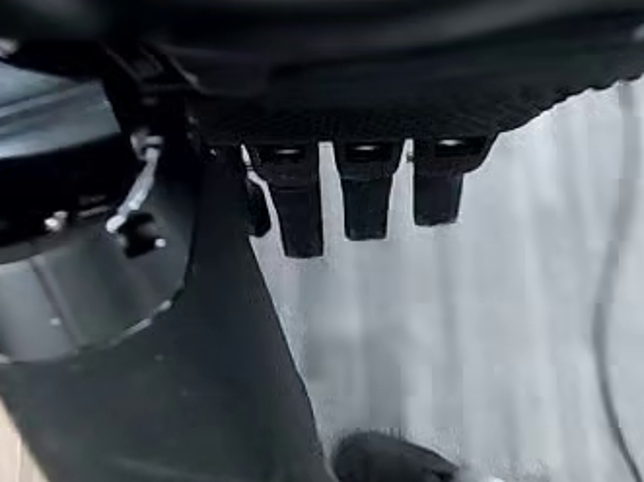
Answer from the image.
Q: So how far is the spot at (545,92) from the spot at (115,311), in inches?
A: 2.1
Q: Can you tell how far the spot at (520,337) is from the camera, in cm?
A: 58.6
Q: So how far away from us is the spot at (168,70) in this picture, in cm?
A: 6.2
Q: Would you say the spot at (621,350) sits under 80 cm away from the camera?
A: Yes.
